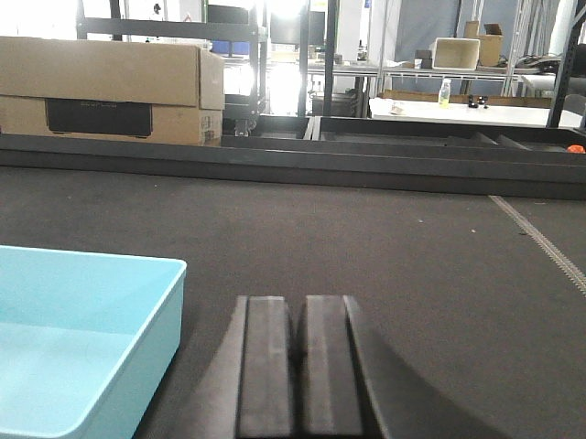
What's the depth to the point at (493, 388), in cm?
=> About 46.9 cm
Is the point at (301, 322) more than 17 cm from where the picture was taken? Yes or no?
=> No
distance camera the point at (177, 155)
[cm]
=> About 103.4 cm
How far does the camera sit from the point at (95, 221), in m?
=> About 0.816 m
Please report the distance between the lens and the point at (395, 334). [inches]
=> About 21.4 in
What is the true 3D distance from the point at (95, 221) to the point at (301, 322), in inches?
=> About 31.4 in
